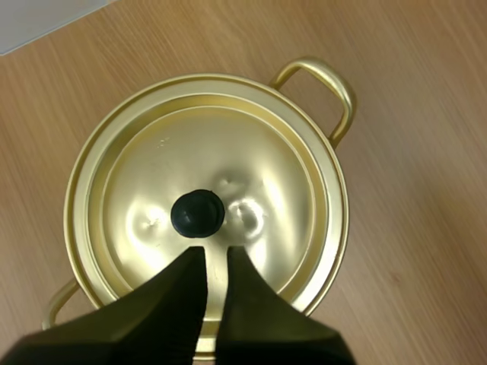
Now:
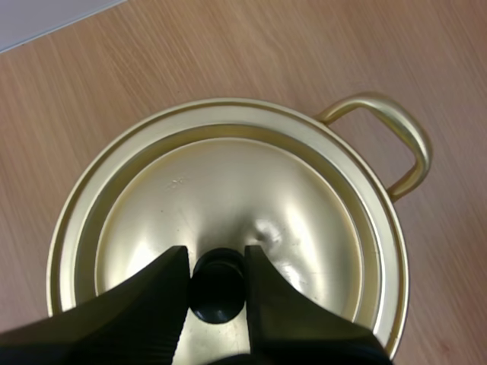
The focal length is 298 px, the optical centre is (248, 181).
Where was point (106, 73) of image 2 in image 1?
[97, 65]
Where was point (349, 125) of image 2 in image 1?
[305, 96]
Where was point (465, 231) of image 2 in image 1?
[409, 180]
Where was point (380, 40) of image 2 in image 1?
[328, 23]
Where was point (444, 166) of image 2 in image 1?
[388, 126]
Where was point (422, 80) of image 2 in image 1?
[366, 54]
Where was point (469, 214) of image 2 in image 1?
[411, 165]
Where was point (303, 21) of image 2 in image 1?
[262, 11]
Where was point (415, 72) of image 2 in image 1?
[359, 48]
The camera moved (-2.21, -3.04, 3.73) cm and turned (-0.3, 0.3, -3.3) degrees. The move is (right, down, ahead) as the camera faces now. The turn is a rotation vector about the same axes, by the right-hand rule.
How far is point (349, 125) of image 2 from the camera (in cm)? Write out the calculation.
Match in image 1: (305, 96)
Lens distortion: small
Without the rotation = (305, 96) rotated by (0.3, -0.3, 3.3) degrees = (308, 98)
Parallax in x = 308 − 349 = -41 px
Pixels from centre = 308 − 248 = 60 px
Depth = (focal length × move right − pixels from centre × move ahead) / parallax = (298 × (-2.21) − 60 × 3.73) / (-41) = (-658.58 − 223.8) / (-41) = -882.38 / (-41) = 21.5 cm
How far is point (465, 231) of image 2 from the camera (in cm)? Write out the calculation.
Match in image 1: (409, 180)
Lens distortion: small
Without the rotation = (409, 180) rotated by (0.3, -0.3, 3.3) degrees = (407, 188)
Parallax in x = 407 − 465 = -58 px
Pixels from centre = 407 − 248 = 159 px
Depth = (focal length × move right − pixels from centre × move ahead) / parallax = (298 × (-2.21) − 159 × 3.73) / (-58) = (-658.58 − 593.07) / (-58) = -1251.65 / (-58) = 21.6 cm
